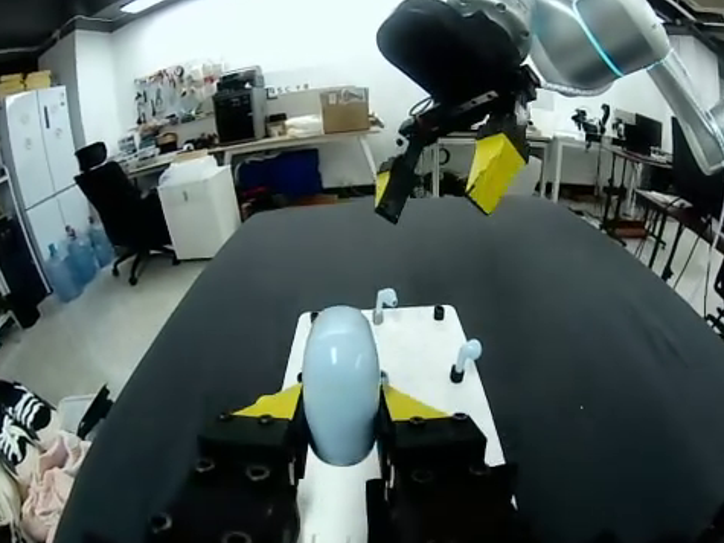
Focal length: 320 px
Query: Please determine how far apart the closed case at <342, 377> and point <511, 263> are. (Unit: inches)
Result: Somewhere around 15.3 inches.
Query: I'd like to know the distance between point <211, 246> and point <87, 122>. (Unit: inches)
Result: ~83.9 inches
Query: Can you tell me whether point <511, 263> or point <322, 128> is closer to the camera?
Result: Pretty sure it's point <511, 263>.
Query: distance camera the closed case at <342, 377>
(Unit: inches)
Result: Roughly 3.3 inches from the viewpoint.
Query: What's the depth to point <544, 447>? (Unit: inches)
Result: Estimated at 7.1 inches.
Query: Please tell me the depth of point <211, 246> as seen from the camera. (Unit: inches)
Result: The depth is 84.2 inches.
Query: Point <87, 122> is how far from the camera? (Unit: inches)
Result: Looks like 82.3 inches.
